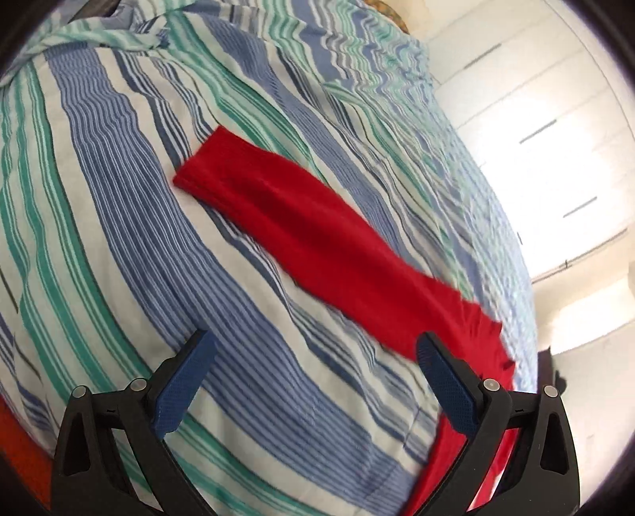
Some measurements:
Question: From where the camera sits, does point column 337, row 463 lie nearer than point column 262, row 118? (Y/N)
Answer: Y

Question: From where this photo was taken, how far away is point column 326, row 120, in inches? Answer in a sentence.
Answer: Seen from the camera, point column 326, row 120 lies at a depth of 9.8 in.

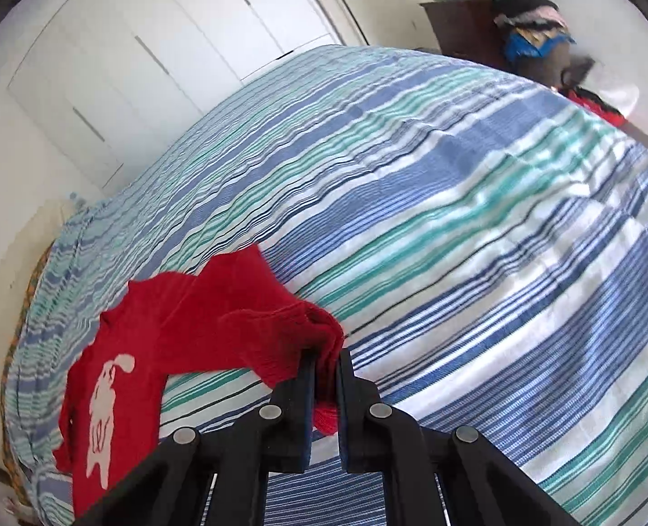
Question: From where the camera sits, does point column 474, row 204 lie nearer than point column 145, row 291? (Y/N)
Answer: Y

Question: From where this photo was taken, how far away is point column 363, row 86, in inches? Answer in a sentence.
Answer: Seen from the camera, point column 363, row 86 lies at a depth of 17.1 in.

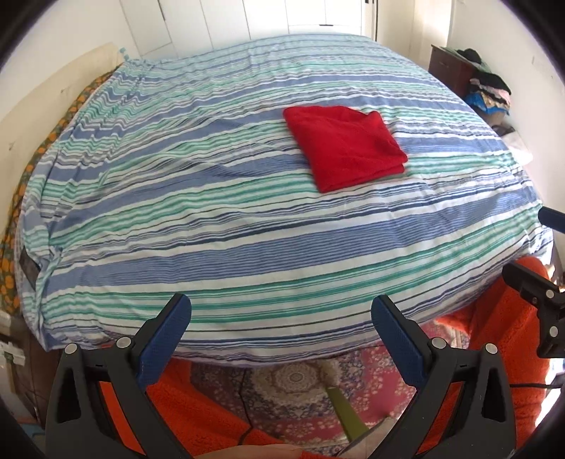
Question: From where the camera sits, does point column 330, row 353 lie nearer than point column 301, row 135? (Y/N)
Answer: Y

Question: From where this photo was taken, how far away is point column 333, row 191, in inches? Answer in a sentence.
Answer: Seen from the camera, point column 333, row 191 lies at a depth of 14.4 in.

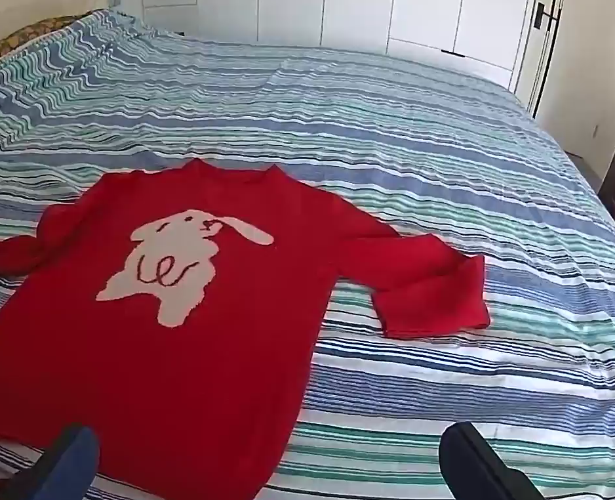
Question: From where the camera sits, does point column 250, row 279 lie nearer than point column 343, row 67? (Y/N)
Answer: Y

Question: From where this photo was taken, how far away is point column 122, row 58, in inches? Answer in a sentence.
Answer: Seen from the camera, point column 122, row 58 lies at a depth of 48.6 in.

